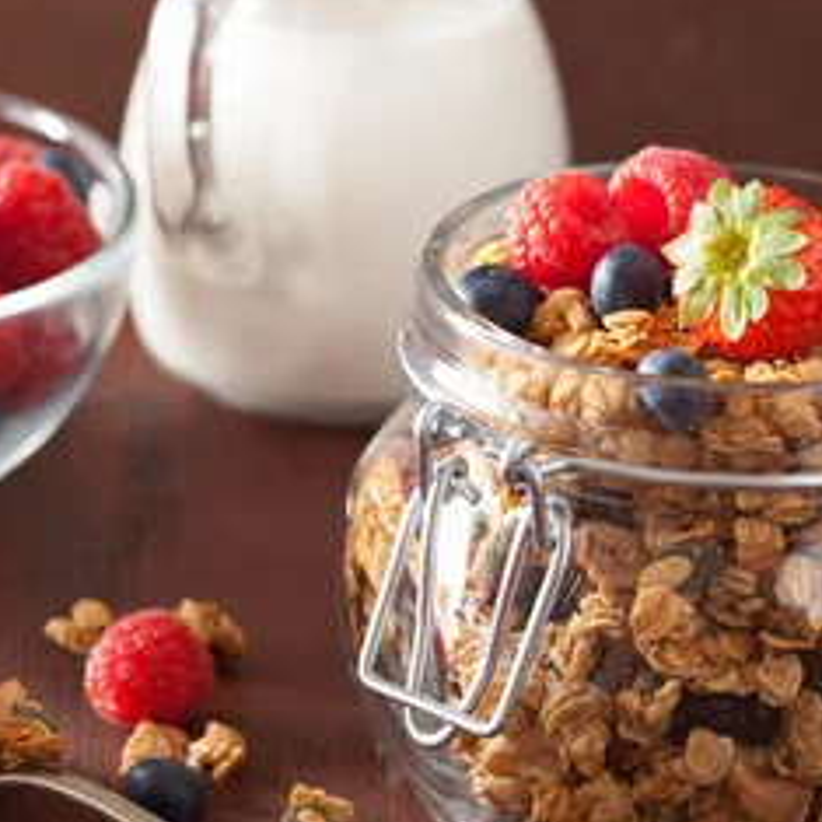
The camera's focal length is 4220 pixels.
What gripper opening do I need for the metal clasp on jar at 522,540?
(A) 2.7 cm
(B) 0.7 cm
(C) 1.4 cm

A

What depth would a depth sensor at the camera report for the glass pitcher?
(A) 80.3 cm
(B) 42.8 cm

A

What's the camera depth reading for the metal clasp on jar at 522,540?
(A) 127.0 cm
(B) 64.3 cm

B

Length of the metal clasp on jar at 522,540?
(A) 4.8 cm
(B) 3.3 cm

A

